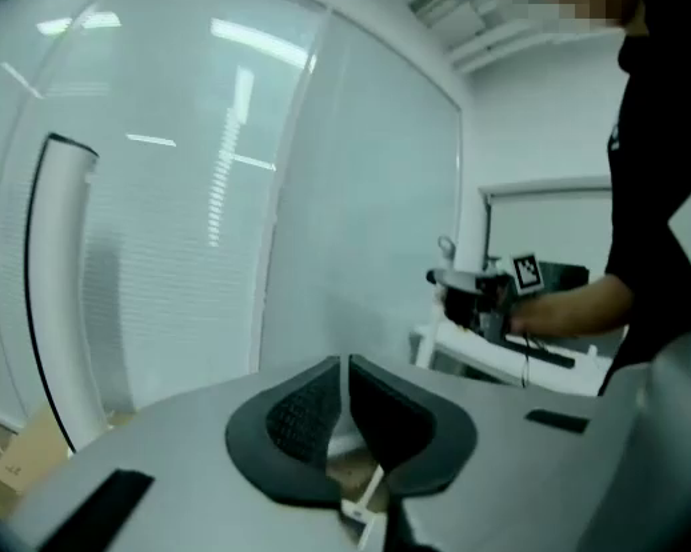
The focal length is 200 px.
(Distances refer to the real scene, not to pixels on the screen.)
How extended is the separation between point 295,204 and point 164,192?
425mm

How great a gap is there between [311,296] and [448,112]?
150.7cm

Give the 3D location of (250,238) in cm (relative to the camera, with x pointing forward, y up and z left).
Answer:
(61.1, 12.2, 31.0)

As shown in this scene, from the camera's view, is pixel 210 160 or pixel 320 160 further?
pixel 320 160

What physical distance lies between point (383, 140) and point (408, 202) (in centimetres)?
32.6

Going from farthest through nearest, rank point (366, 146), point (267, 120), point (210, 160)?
point (366, 146), point (267, 120), point (210, 160)

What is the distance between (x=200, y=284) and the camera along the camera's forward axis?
54.9 centimetres

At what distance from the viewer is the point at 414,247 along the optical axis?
1.01 meters

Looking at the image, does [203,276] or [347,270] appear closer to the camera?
[203,276]

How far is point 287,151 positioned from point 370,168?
0.37 m

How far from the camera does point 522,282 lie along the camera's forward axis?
260mm

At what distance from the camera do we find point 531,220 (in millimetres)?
1094

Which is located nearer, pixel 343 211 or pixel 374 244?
pixel 343 211

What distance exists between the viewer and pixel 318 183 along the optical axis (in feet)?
2.30

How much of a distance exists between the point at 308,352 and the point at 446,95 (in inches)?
70.80

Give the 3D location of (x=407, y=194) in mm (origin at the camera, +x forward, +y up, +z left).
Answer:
(943, 413, -314)

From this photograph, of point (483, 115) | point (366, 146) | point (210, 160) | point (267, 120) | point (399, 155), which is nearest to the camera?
point (210, 160)

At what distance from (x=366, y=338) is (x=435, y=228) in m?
0.73

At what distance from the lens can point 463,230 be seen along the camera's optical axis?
1.25 meters

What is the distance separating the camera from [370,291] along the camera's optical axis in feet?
2.95

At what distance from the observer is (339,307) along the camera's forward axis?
828 millimetres

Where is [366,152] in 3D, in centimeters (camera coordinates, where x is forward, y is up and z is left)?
(78.3, 53.7, -9.0)

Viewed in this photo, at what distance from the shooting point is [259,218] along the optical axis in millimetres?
615
